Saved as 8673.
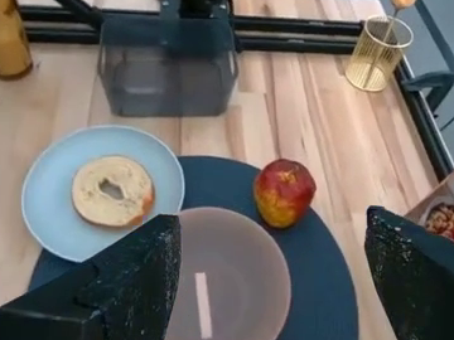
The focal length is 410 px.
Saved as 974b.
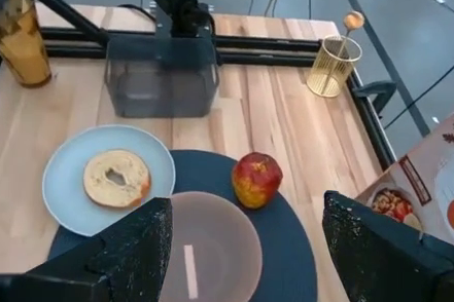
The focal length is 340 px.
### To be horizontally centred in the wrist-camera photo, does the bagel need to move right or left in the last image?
right

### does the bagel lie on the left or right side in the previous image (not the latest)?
left

